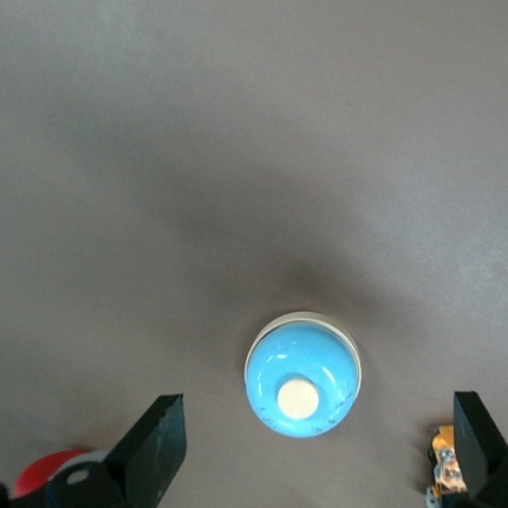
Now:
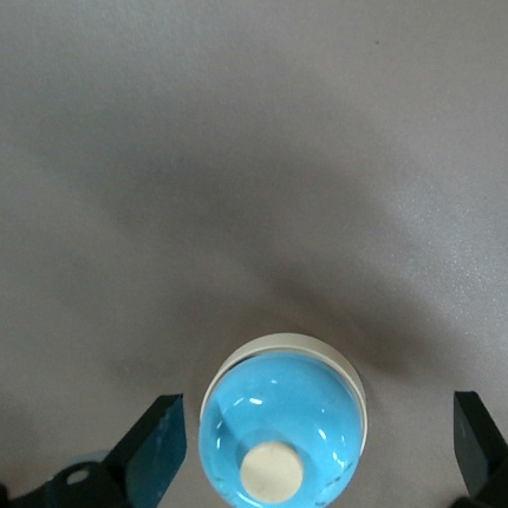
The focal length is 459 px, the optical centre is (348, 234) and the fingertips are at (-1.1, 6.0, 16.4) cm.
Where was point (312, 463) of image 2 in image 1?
[324, 392]
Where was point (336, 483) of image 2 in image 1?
[341, 407]
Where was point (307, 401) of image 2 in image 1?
[318, 354]
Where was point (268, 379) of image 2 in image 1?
[290, 342]
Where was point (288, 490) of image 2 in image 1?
[310, 409]
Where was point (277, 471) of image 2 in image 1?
[301, 397]
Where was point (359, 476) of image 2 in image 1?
[359, 410]
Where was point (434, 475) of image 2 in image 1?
[412, 406]
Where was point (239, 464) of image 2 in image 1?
[276, 396]
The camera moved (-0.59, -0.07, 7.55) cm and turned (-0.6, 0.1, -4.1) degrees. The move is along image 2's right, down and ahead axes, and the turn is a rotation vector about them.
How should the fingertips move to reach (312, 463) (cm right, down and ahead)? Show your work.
In image 1: (324, 392)
Lens distortion: small
With the camera's turn undone = (324, 392) rotated by (0.6, -0.1, 4.1) degrees = (312, 385)
Parallax in y = 385 − 463 = -78 px
Pixels from centre = 385 − 234 = 151 px
Depth = (focal length × move down − pixels from centre × move ahead) / parallax = (459 × (-0.07) − 151 × 7.55) / (-78) = (-32.13 − 1140.05) / (-78) = -1172.18 / (-78) = 15.0 cm
Right of the camera = (x − centre x) × depth / focal length = (312 − 348) × 15.0 / 459 = -1.2 cm
Down from the camera = (y − centre y) × depth / focal length = (463 − 234) × 15.0 / 459 = 7.5 cm
From the fingertips = (right, down, depth) − fingertips = (-1.2, 7.5, 15.0) − (-1.1, 6.0, 16.4) = (-0.1, 1.5, -1.4) cm
Between the fingers? maybe
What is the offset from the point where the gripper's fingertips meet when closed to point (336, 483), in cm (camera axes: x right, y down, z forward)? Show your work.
In image 1: (341, 407)
Lens distortion: small
With the camera's turn undone = (341, 407) rotated by (0.6, -0.1, 4.1) degrees = (328, 401)
Parallax in y = 401 − 483 = -82 px
Pixels from centre = 401 − 234 = 167 px
Depth = (focal length × move down − pixels from centre × move ahead) / parallax = (459 × (-0.07) − 167 × 7.55) / (-82) = (-32.13 − 1260.85) / (-82) = -1292.98 / (-82) = 15.8 cm
Right of the camera = (x − centre x) × depth / focal length = (336 − 348) × 15.8 / 459 = -0.4 cm
Down from the camera = (y − centre y) × depth / focal length = (483 − 234) × 15.8 / 459 = 8.6 cm
From the fingertips = (right, down, depth) − fingertips = (-0.4, 8.6, 15.8) − (-1.1, 6.0, 16.4) = (0.7, 2.6, -0.6) cm
Between the fingers? no
